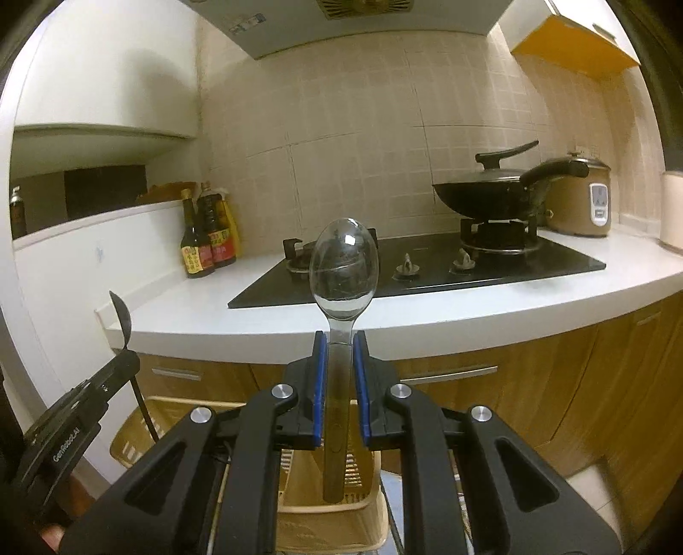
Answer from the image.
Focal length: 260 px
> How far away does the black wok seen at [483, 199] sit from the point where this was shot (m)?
About 0.474 m from the camera.
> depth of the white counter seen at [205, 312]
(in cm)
Maybe 43.9 cm.
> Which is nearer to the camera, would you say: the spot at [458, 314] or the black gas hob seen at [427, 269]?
The spot at [458, 314] is the nearer one.
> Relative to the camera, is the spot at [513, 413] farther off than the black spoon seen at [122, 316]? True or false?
true
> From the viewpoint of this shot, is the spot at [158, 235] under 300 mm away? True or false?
false
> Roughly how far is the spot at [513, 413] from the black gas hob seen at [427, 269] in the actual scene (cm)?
About 32.2 cm, straight-line.
